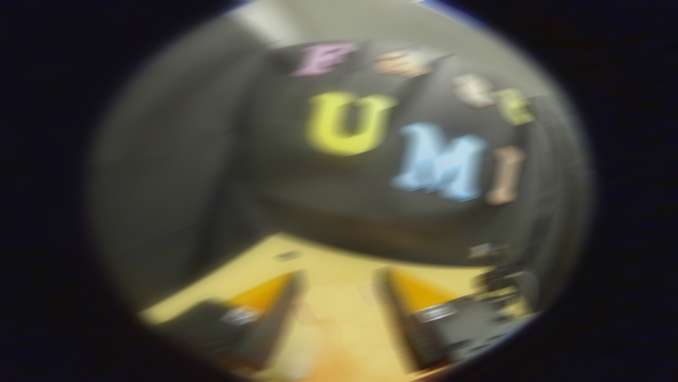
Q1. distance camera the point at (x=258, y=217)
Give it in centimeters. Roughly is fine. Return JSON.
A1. {"estimate_cm": 86}

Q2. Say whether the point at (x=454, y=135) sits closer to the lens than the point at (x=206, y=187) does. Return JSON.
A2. {"estimate": true}

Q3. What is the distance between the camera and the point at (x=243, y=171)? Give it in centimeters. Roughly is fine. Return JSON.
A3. {"estimate_cm": 86}

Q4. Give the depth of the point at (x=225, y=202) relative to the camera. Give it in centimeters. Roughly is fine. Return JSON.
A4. {"estimate_cm": 90}

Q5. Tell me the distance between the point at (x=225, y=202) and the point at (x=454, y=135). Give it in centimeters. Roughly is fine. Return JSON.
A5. {"estimate_cm": 136}

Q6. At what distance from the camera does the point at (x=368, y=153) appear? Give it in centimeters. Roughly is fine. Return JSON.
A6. {"estimate_cm": 72}

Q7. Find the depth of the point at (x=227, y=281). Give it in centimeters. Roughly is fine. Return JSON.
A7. {"estimate_cm": 36}

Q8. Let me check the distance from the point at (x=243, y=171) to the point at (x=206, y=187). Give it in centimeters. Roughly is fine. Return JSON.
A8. {"estimate_cm": 28}

